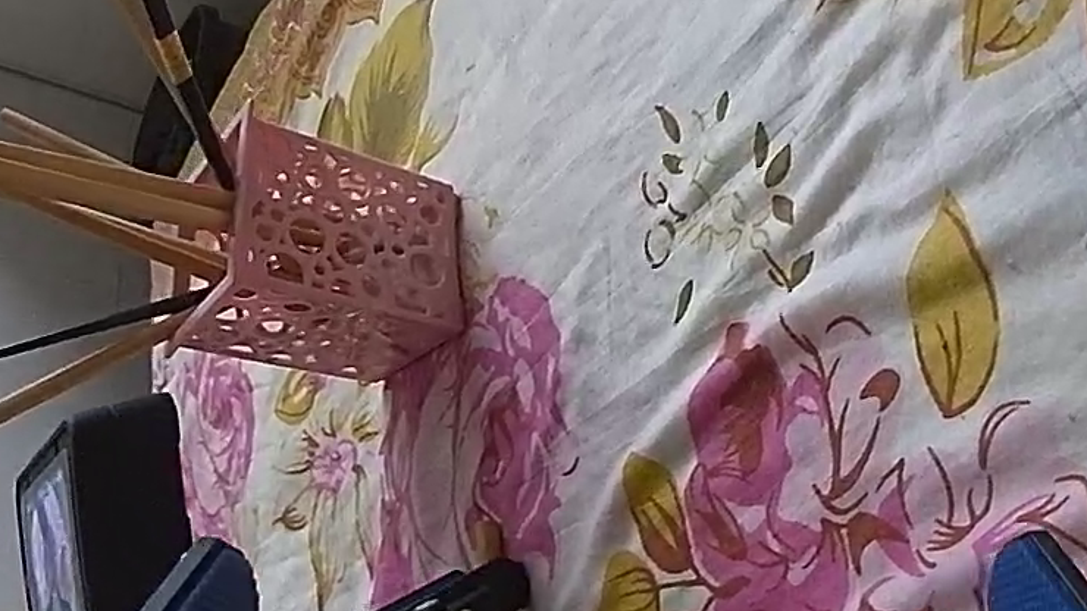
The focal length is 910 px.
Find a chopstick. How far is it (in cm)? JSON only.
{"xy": [137, 341], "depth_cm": 31.7}
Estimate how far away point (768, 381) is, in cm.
23.5
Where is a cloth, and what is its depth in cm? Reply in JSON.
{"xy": [896, 222], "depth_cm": 21.5}
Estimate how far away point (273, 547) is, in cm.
43.6
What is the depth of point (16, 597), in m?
0.62
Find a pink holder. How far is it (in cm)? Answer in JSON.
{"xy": [341, 282], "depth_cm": 31.9}
